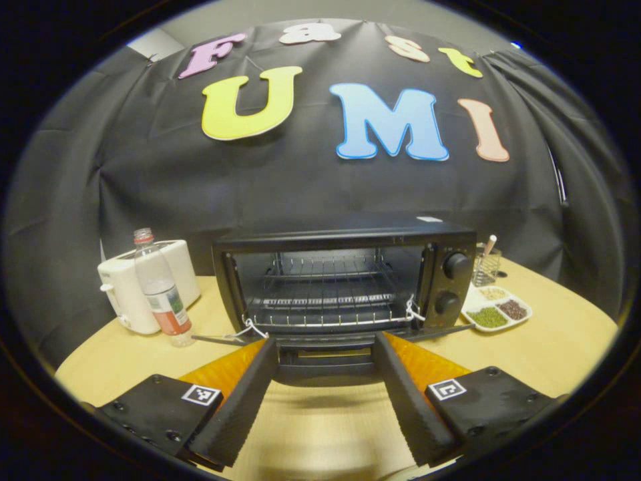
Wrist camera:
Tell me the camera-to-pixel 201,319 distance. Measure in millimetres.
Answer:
393 mm
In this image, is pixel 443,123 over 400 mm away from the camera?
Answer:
Yes
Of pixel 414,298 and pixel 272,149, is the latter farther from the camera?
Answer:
Yes
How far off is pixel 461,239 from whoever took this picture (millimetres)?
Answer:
232 mm
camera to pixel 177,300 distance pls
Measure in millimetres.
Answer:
293 mm
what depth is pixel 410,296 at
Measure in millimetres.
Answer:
289 mm
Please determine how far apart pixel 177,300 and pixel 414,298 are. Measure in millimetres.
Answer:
382 mm
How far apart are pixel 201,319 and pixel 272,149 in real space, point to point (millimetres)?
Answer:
532 mm
